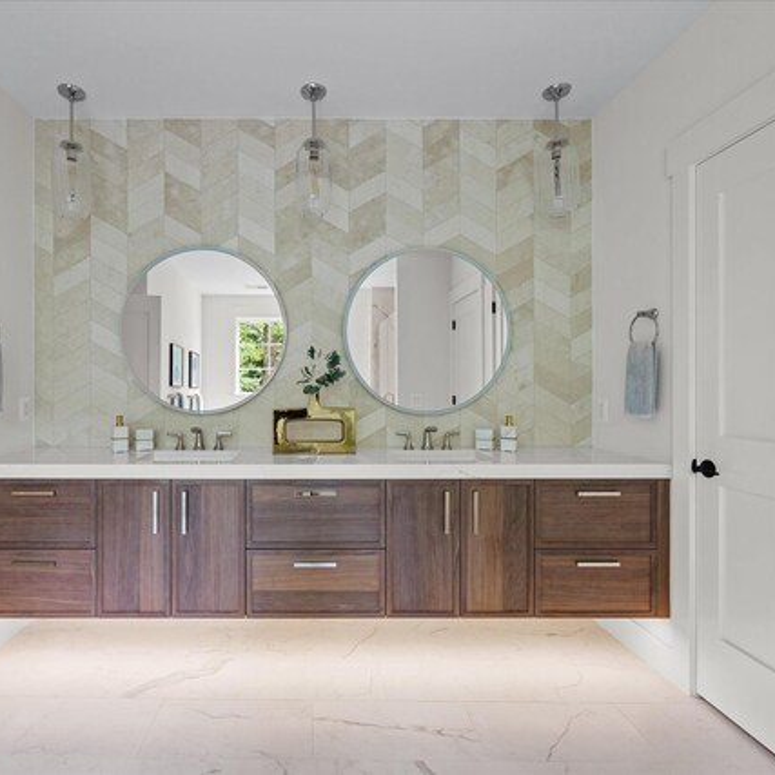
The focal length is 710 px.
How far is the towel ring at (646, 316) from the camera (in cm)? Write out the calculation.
Edge pixels: (654, 307), (654, 343)
True size ≈ 14.8 cm
Size in the image = 343 - 307 = 36 px
Depth = focal length · true size / size in the image = 710 · 14.8 / 36 = 291.9 cm
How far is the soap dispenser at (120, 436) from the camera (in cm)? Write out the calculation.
Edge pixels: (120, 414), (120, 453)
True size ≈ 17.8 cm
Size in the image = 453 - 414 = 39 px
Depth = focal length · true size / size in the image = 710 · 17.8 / 39 = 324.1 cm
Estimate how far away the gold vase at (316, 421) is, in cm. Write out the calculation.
Edge pixels: (273, 424), (356, 424)
True size ≈ 38.8 cm
Size in the image = 356 - 273 = 83 px
Depth = focal length · true size / size in the image = 710 · 38.8 / 83 = 331.9 cm
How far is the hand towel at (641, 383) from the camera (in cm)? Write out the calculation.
Edge pixels: (642, 341), (640, 416)
True size ≈ 30.0 cm
Size in the image = √((642 - 640)² + (416 - 341)²) = 75 px
Depth = focal length · true size / size in the image = 710 · 30.0 / 75 = 284.0 cm
